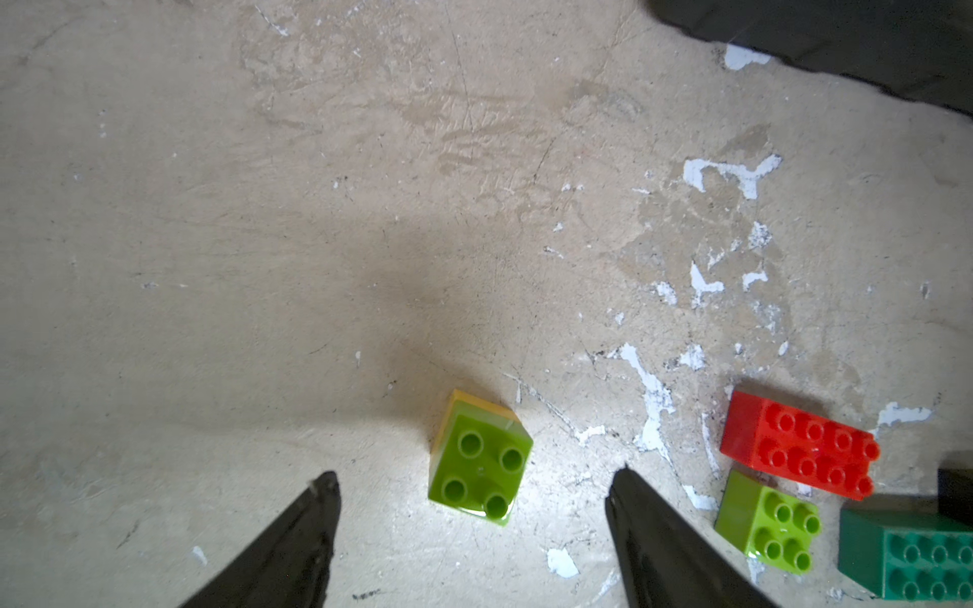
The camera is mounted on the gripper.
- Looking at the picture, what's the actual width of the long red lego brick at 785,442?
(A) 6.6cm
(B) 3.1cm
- B
